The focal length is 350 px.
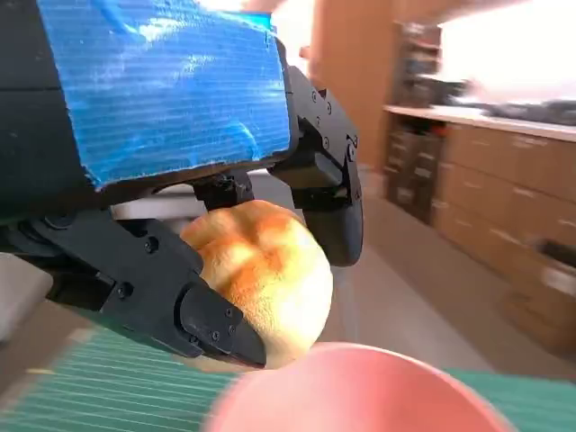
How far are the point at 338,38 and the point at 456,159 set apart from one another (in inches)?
68.24

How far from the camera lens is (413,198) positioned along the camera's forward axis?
8.986ft

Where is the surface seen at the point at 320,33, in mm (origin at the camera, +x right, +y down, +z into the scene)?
(311, -1686, 3207)

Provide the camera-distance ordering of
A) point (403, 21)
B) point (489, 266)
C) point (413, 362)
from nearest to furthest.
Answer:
point (413, 362) < point (489, 266) < point (403, 21)

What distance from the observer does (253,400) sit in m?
0.255

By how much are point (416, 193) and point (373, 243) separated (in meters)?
0.647

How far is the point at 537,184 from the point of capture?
1650mm

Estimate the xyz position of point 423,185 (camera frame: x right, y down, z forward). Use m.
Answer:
(1.011, -0.240, 2.606)

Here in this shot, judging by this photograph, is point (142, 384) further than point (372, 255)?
No

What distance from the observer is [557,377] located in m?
1.270

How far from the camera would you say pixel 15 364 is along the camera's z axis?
1251 mm

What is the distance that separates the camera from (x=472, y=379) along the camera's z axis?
0.388 meters

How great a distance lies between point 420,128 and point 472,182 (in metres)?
0.744

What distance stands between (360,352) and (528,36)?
8.178 ft

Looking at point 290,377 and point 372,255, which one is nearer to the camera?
point 290,377

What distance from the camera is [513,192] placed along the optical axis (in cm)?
178.2

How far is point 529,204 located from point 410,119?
4.278 ft

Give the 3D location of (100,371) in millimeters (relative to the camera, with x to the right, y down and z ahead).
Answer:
(-204, 167, 382)

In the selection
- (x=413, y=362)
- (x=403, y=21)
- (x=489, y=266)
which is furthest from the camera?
(x=403, y=21)

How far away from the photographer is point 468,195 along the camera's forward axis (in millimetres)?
2089

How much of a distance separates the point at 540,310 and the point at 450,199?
0.956 meters

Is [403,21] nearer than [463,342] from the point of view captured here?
No

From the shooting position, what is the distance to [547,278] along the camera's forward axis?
4.581ft
